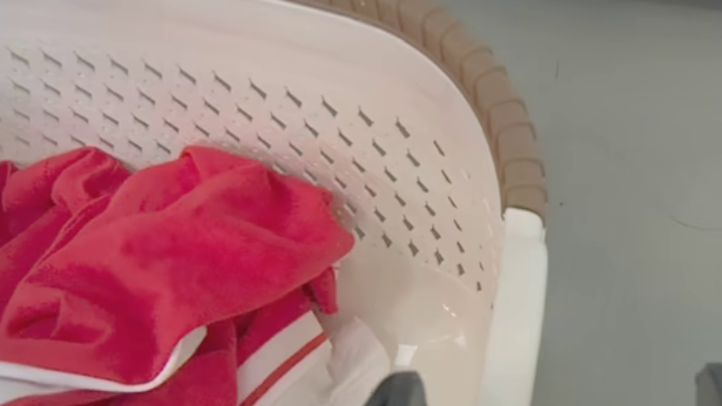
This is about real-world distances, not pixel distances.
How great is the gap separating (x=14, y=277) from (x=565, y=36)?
0.255 metres

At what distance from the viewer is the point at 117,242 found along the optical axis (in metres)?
0.234

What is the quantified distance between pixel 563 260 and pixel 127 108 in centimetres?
17.5

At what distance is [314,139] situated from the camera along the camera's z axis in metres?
0.235

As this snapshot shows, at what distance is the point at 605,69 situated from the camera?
1.026 feet

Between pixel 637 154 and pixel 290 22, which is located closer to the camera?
pixel 290 22

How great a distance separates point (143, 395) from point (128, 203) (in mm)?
71

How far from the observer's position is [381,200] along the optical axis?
9.41 inches

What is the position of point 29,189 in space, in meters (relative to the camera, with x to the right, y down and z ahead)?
(-0.123, -0.004, 0.300)

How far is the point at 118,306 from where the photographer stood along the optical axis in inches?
9.05

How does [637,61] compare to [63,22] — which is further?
[637,61]

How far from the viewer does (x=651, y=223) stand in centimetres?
28.1

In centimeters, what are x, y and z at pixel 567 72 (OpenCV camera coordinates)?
(9.8, -6.3, 31.8)

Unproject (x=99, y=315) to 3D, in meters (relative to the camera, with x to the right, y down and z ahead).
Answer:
(-0.076, 0.035, 0.227)

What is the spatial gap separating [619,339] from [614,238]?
0.149ft

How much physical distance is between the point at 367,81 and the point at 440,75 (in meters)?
0.030

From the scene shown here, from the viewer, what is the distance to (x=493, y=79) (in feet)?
0.539

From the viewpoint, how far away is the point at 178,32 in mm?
221

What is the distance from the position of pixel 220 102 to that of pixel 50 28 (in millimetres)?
53

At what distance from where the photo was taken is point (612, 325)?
26.9 cm
